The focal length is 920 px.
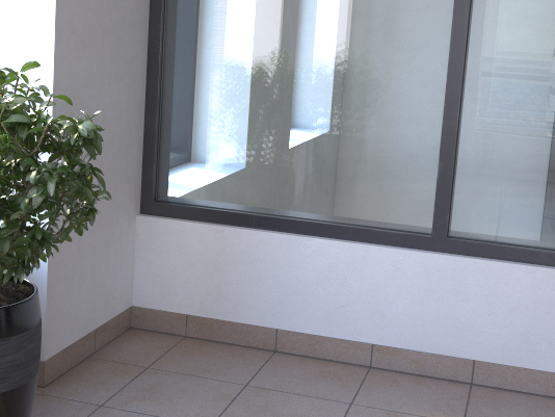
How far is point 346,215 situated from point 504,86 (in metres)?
0.80

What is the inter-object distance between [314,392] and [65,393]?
90 centimetres

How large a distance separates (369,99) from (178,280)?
111 cm

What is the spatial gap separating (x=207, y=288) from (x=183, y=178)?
48 centimetres

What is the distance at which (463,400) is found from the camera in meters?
3.48

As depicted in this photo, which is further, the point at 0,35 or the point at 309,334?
the point at 309,334

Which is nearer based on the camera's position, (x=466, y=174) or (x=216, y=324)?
(x=466, y=174)

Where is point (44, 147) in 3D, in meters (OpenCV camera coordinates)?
(-0.62, -0.16, 2.43)

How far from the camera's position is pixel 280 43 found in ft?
12.1

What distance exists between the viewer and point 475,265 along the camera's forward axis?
3.58 m

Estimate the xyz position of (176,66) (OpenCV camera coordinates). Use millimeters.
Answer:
(-424, -596, 3831)

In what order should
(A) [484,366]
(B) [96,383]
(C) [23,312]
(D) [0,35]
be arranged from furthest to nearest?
(A) [484,366] → (B) [96,383] → (D) [0,35] → (C) [23,312]

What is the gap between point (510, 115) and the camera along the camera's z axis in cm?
351

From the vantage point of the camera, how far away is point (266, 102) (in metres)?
3.75

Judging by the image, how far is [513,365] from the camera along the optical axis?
11.8ft

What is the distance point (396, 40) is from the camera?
357 cm

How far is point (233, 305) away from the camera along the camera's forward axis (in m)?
3.87

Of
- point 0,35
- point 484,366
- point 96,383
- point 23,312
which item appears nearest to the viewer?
point 23,312

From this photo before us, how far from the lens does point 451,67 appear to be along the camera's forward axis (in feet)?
11.5

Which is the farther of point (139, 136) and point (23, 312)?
point (139, 136)

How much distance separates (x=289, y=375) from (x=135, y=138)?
1.16 meters

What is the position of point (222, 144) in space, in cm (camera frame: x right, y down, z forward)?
(-23, -27, 383)

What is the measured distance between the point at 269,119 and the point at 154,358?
107 centimetres
